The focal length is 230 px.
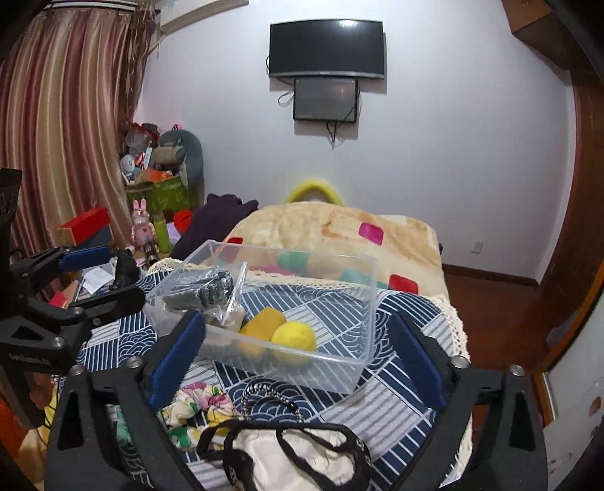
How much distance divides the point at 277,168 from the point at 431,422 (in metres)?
1.615

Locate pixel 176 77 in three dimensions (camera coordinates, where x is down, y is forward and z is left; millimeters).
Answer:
(-1443, 1351, 993)

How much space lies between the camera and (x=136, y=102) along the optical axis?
1431mm

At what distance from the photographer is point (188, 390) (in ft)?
0.632

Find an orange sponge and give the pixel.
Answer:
(263, 322)

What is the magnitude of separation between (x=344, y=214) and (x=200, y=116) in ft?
4.811

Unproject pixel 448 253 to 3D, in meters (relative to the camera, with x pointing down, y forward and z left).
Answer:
(0.026, 1.484, -1.143)

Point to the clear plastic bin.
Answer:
(362, 340)

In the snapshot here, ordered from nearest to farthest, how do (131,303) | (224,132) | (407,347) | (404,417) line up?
(407,347) → (131,303) → (404,417) → (224,132)

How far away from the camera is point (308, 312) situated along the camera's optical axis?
1.021 feet

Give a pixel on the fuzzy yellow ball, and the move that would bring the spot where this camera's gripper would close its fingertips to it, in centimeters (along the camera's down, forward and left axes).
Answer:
(293, 337), offset (5.1, 9.6, 0.3)

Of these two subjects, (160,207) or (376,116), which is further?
(160,207)

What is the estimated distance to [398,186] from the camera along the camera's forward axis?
1387mm

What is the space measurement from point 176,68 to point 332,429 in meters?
2.280

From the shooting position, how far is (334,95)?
3.813 feet

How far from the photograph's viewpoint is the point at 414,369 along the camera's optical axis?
7.9 centimetres

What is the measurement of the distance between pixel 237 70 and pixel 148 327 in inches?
67.51

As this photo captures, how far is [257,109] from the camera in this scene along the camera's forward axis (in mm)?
1386

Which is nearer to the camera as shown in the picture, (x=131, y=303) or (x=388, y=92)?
(x=131, y=303)

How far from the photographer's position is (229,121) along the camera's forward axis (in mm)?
1473
